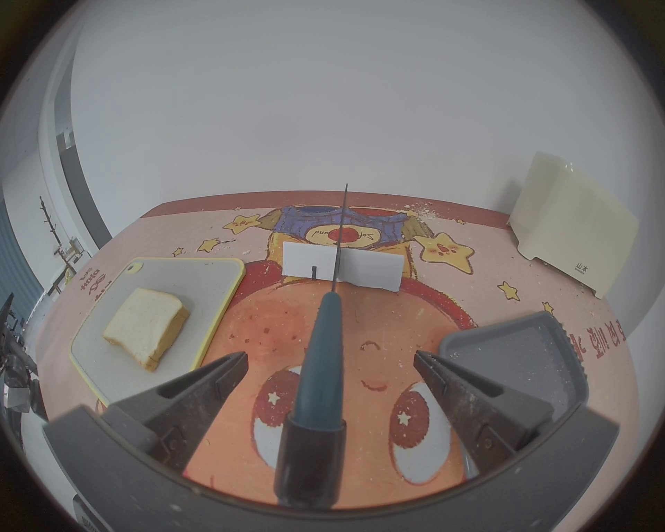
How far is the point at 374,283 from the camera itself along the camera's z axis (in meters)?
0.166

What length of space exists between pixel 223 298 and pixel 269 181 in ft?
1.063

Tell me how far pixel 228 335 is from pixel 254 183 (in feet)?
1.240

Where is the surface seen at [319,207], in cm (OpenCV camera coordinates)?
(-2.2, -10.2, 30.9)

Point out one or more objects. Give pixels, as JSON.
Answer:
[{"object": "grey tray", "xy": [516, 361]}]

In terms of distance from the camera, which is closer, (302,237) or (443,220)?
(302,237)

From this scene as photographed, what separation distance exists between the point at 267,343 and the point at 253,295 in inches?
2.16

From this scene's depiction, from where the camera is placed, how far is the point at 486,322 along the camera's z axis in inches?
5.08

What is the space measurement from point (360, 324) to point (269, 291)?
91 mm

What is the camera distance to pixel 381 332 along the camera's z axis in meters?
0.134

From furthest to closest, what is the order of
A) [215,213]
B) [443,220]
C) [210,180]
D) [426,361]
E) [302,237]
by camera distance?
1. [210,180]
2. [215,213]
3. [443,220]
4. [302,237]
5. [426,361]

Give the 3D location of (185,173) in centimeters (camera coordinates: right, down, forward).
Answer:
(-41.7, -26.3, 38.9)

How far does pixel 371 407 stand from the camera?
0.305 feet

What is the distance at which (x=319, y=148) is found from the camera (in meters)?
0.321

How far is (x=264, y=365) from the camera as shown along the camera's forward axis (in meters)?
0.115

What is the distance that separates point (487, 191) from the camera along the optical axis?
29.8 cm

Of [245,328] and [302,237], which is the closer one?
[245,328]

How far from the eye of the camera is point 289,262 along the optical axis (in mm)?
175
